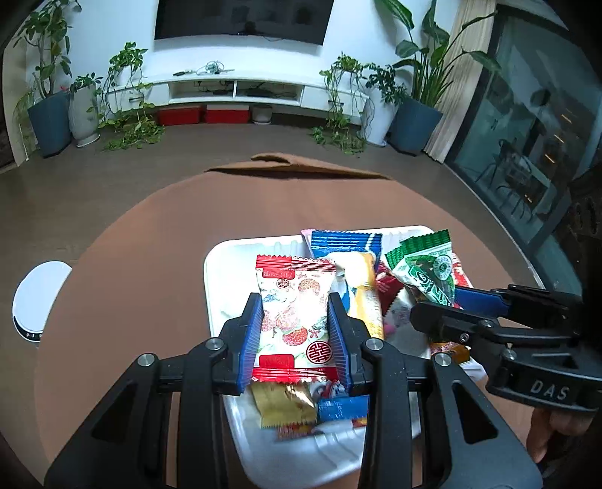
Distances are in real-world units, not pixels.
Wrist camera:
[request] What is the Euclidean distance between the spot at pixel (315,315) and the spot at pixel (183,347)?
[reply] 0.13 m.
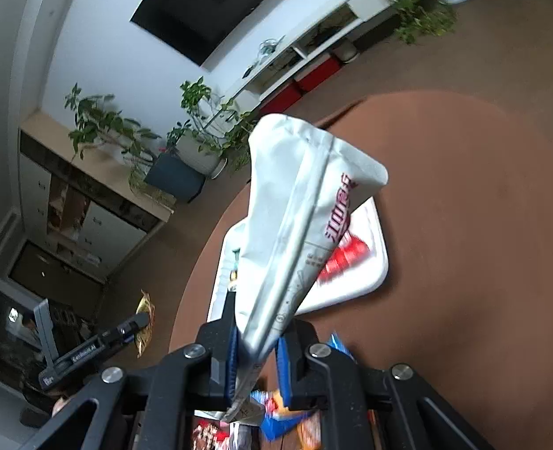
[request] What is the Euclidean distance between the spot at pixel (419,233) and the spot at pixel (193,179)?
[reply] 2.54 m.
